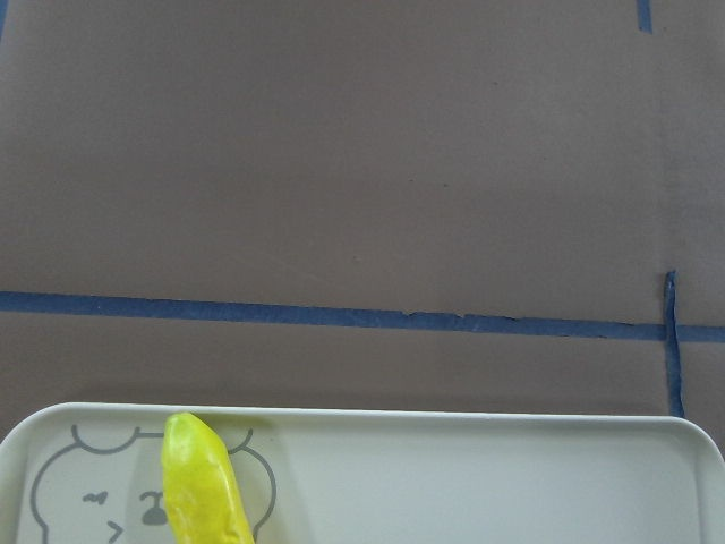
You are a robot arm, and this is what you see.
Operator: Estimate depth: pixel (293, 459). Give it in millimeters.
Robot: Approx. 270 mm
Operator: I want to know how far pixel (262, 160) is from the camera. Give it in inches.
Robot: Approx. 11.8 in
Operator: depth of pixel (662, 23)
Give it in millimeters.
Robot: Approx. 365 mm
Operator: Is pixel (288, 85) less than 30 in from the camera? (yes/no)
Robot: Yes
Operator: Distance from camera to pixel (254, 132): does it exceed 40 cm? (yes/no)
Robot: No
